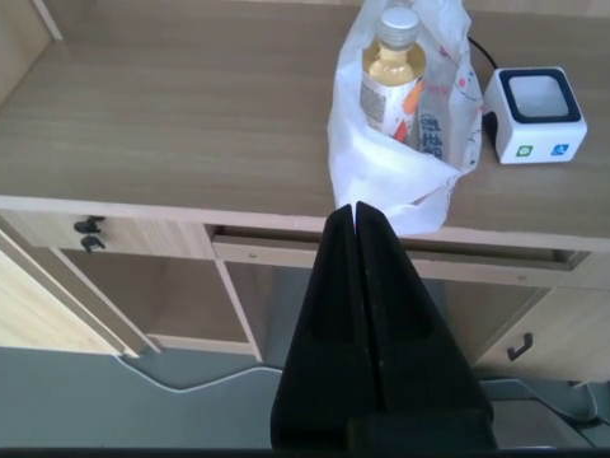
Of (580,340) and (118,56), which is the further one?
(580,340)

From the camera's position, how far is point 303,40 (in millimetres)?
712

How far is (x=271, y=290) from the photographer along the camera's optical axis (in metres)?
1.187

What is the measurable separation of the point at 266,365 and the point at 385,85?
896mm

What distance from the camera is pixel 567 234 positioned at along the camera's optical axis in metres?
0.477

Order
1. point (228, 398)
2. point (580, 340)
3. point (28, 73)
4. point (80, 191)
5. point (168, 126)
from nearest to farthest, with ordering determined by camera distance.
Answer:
point (80, 191) → point (168, 126) → point (28, 73) → point (580, 340) → point (228, 398)

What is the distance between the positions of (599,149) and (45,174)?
2.399 feet

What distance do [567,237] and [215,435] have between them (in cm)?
92.7

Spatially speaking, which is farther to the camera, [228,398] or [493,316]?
[228,398]

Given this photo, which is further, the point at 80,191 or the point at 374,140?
the point at 80,191

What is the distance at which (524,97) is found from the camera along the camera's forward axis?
20.58 inches

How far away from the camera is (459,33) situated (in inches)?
22.78

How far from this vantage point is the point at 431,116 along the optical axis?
0.576m

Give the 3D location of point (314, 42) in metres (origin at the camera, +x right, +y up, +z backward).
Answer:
(0.016, 0.315, -0.707)

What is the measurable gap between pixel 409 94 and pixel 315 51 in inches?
11.41

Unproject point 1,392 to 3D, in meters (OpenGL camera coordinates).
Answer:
(-0.815, -0.439, -1.117)

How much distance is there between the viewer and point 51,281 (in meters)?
0.762

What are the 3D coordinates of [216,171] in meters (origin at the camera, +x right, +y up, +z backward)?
(-0.113, 0.074, -0.539)

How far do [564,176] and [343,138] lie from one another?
31.6cm

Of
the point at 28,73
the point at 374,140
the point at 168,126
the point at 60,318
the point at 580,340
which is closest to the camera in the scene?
the point at 374,140

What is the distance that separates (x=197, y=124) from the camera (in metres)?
0.589

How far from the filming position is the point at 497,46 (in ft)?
2.285

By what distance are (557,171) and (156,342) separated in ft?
3.307
